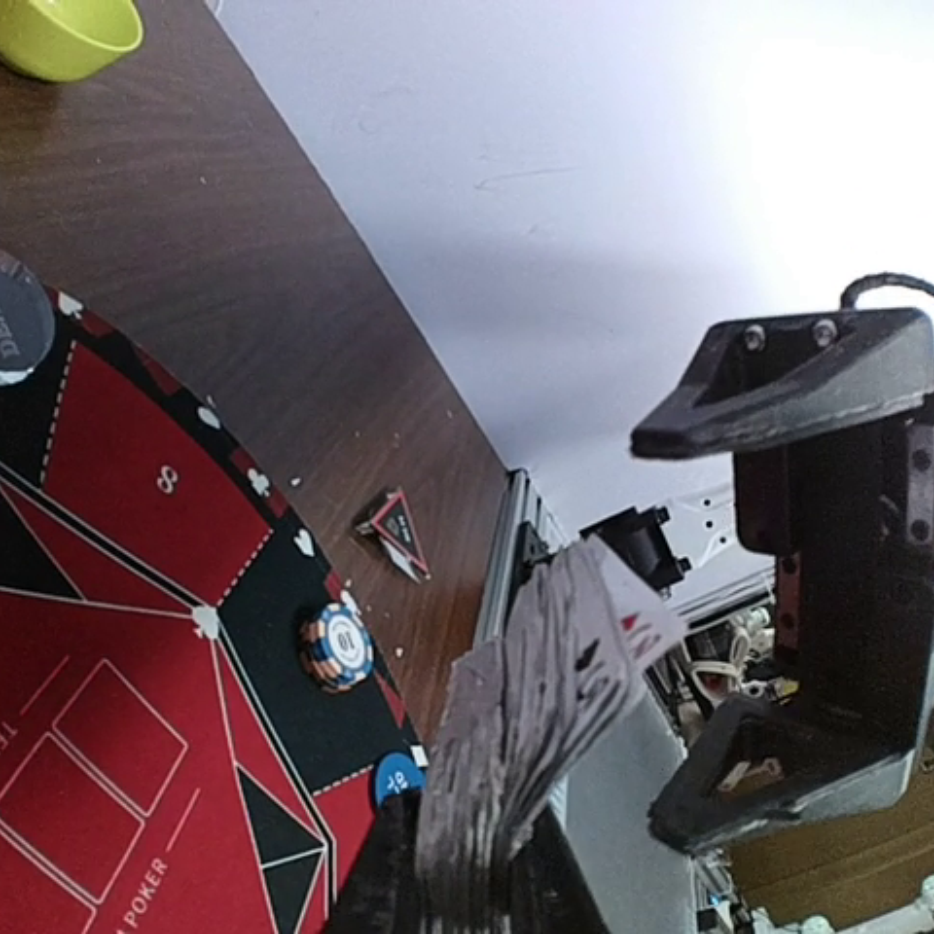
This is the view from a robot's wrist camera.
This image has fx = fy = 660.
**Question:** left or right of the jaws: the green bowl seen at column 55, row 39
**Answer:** left

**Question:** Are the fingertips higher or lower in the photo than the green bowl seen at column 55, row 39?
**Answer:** lower

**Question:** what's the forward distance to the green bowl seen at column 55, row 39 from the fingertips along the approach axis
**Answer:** 9.5 in

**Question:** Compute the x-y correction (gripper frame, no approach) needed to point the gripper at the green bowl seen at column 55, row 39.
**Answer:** 8.3 in to the left and 7.6 in up

